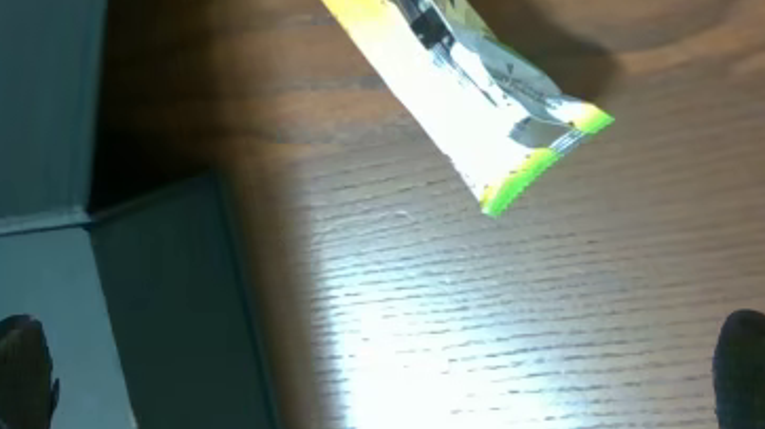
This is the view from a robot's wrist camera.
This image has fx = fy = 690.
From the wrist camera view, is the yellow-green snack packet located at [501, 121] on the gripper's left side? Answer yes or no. no
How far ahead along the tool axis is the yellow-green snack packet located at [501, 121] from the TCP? Close to 12.1cm.
